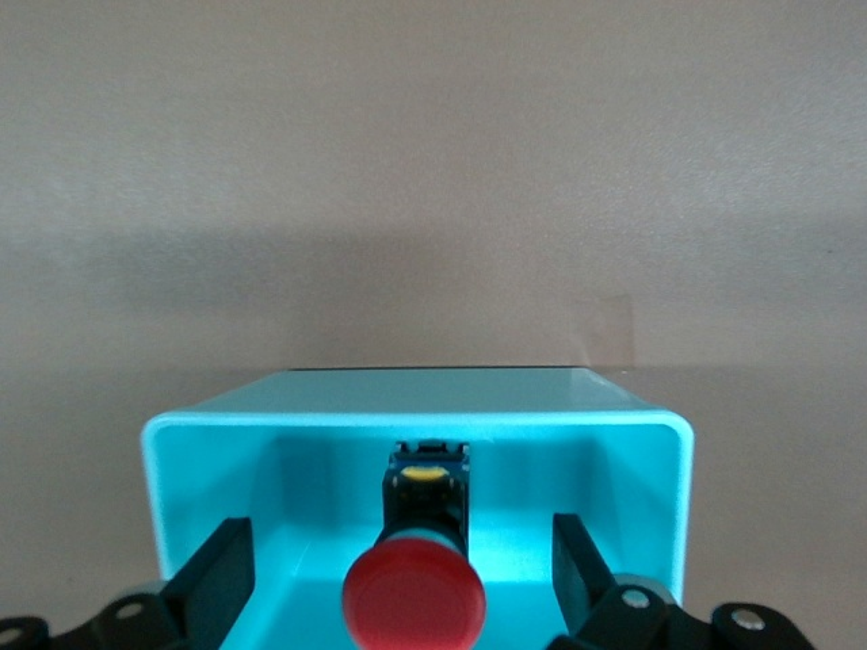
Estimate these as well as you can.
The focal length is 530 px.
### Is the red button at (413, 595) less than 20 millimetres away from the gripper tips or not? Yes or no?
no

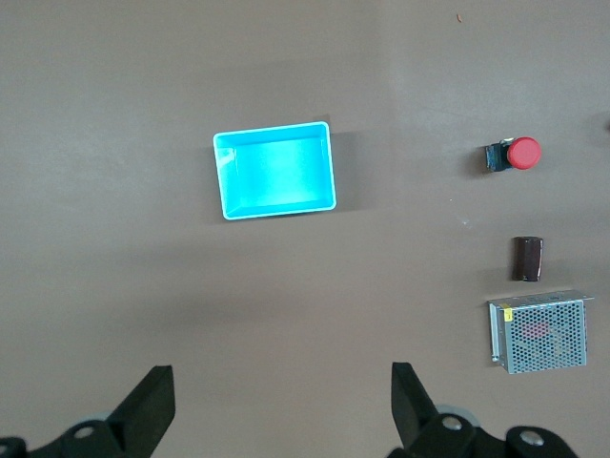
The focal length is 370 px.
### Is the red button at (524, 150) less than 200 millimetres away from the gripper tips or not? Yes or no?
no

